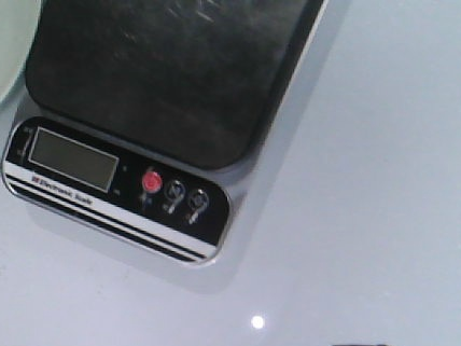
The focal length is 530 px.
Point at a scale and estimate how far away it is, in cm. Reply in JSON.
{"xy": [149, 107], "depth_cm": 28.6}
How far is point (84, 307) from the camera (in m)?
0.340
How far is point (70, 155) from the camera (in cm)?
31.3
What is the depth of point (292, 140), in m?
0.303
